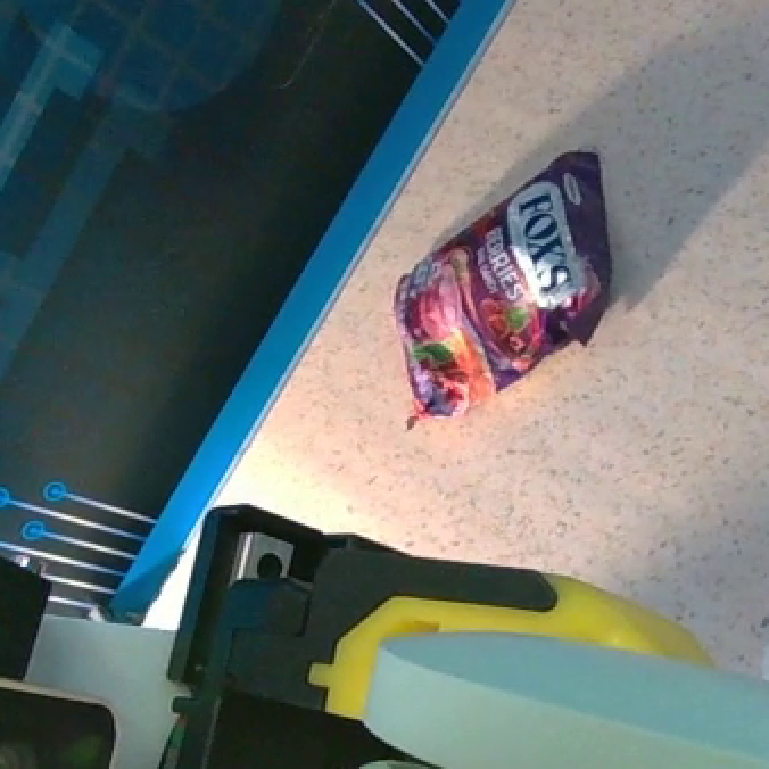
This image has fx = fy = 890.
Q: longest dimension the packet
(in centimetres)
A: 14.7
